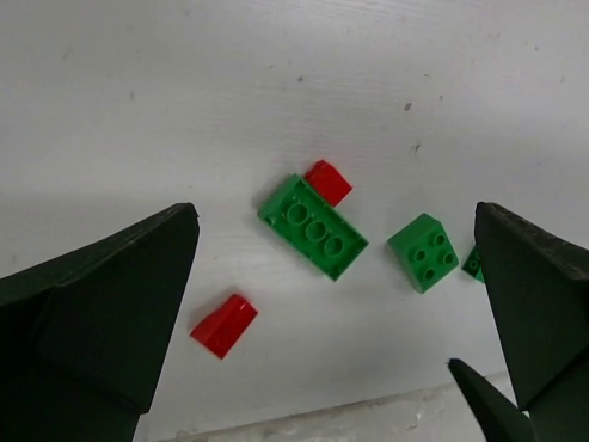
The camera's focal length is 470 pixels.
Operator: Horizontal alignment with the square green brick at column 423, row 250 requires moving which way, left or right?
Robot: Right.
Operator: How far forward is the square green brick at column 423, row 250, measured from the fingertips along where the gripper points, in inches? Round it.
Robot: About 2 inches.
